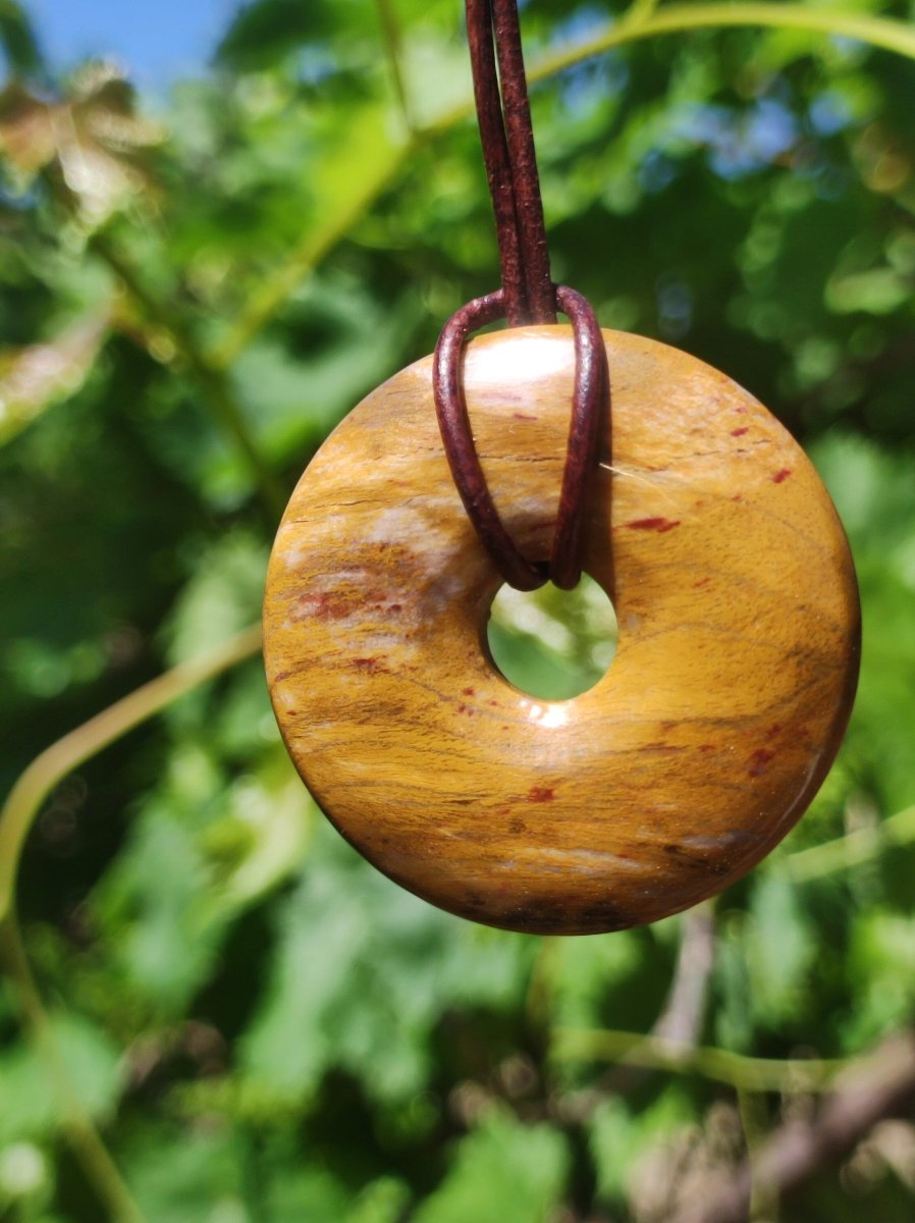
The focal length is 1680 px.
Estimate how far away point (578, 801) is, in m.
0.109
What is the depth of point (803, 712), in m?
0.109
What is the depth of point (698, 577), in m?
0.109
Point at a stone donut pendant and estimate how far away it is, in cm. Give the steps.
Position in the image: (665, 689)
Opposite edges: (269, 684), (856, 595)
Apparent span = sqrt((856 - 269)**2 + (684 - 595)**2) = 594 px
Physical span ~ 3.9 cm
Depth = focal length * physical span / apparent span = 1680 * 3.9 / 594 = 11.0 cm
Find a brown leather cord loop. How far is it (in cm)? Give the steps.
Position in the image: (574, 454)
Opposite edges: (500, 289), (532, 588)
Apparent span = sqrt((532 - 500)**2 + (588 - 289)**2) = 301 px
Physical span ~ 2.0 cm
Depth = focal length * physical span / apparent span = 1680 * 2.0 / 301 = 11.2 cm
